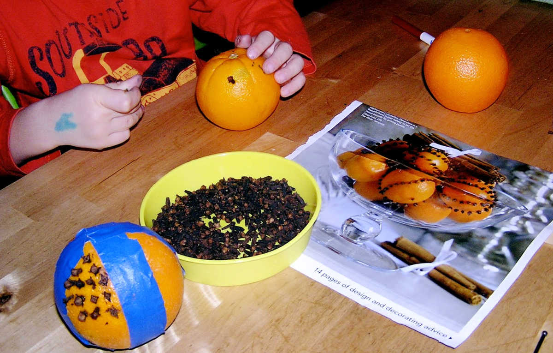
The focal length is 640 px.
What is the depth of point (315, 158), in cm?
55.8
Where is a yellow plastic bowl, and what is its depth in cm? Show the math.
Pixel: (236, 170)
Edge pixels: (144, 196), (312, 224)
Size in the image = sqrt((312 - 144)^2 + (224 - 196)^2) = 170 px
Real size ≈ 13.5 cm
Distance = focal length * real size / size in the image = 640 * 13.5 / 170 = 50.8 cm
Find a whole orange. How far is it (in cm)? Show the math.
Pixel: (465, 69)
Edge pixels: (449, 30), (482, 110)
Size in the image = sqrt((482 - 449)^2 + (110 - 30)^2) = 87 px
Real size ≈ 7.7 cm
Distance = focal length * real size / size in the image = 640 * 7.7 / 87 = 56.6 cm
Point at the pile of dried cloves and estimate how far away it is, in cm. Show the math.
Pixel: (232, 218)
Edge pixels: (152, 228), (308, 211)
Size in the image = sqrt((308 - 152)^2 + (228 - 211)^2) = 157 px
Real size ≈ 12.1 cm
Distance = focal length * real size / size in the image = 640 * 12.1 / 157 = 49.3 cm
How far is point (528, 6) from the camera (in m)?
0.765
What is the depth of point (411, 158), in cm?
53.0
